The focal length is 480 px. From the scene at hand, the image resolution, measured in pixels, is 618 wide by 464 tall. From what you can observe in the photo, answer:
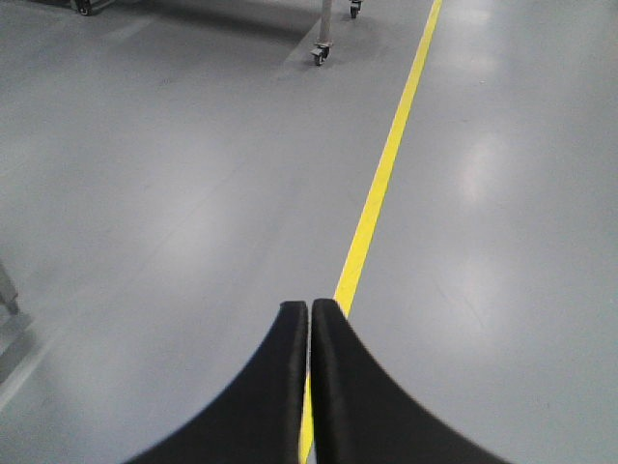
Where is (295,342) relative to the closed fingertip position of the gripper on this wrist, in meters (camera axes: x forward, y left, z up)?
(-0.027, 0.003, 0.005)

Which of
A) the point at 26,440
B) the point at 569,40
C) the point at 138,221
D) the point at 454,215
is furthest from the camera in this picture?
the point at 569,40

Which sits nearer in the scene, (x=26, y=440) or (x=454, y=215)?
(x=26, y=440)

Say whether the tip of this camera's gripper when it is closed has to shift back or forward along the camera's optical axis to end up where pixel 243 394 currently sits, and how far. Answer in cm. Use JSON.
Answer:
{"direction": "back", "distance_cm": 4.0}

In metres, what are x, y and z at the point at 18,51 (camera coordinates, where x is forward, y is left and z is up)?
(2.346, 1.411, 0.800)

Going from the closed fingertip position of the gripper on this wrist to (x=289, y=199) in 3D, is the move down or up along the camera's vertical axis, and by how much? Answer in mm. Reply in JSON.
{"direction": "up", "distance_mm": 87}

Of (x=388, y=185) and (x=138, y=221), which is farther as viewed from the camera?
(x=388, y=185)

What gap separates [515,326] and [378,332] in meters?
0.391

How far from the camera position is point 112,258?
1416mm

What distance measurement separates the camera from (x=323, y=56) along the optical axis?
2461 mm

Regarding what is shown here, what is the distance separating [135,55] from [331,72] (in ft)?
3.236

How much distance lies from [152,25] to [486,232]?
2.148 meters

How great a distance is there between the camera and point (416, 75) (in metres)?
2.471

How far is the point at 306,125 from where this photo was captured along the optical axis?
204.4 centimetres

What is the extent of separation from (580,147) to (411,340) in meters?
1.351

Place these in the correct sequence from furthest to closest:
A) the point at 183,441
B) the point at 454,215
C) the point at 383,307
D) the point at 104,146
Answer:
the point at 104,146, the point at 454,215, the point at 383,307, the point at 183,441

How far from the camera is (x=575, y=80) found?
2567 mm

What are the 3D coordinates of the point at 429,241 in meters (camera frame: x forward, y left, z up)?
(1.564, -0.395, -0.083)

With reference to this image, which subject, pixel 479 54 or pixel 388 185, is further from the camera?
pixel 479 54

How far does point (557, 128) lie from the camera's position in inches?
85.65

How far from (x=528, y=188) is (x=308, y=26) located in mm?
1684

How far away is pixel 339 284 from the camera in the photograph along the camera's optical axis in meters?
1.400

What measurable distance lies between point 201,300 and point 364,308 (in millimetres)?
455

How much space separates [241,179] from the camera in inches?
68.31

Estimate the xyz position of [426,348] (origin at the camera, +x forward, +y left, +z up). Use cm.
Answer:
(126.5, -31.1, -35.0)

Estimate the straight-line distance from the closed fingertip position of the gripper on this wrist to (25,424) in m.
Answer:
1.191

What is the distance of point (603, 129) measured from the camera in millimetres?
2199
